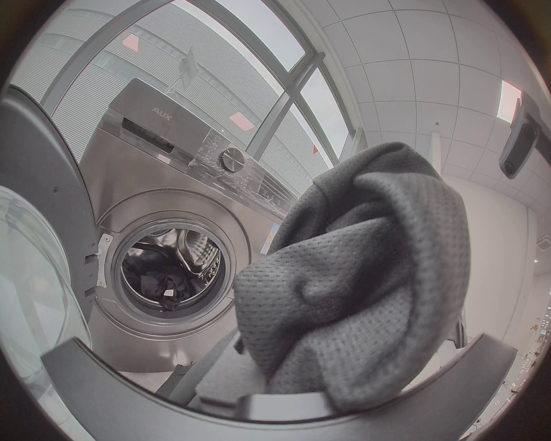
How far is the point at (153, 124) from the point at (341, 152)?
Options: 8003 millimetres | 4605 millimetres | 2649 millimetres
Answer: 2649 millimetres
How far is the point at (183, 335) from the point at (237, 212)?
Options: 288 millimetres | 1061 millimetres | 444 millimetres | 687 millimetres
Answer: 444 millimetres
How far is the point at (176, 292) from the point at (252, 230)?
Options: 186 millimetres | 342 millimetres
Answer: 342 millimetres
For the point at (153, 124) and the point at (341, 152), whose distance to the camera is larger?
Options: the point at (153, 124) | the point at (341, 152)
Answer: the point at (341, 152)
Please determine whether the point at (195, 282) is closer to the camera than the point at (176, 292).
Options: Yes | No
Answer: No
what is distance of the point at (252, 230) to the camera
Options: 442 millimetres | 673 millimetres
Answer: 442 millimetres
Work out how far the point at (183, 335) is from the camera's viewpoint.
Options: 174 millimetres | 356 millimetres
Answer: 356 millimetres
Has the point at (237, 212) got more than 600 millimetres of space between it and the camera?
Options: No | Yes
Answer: No
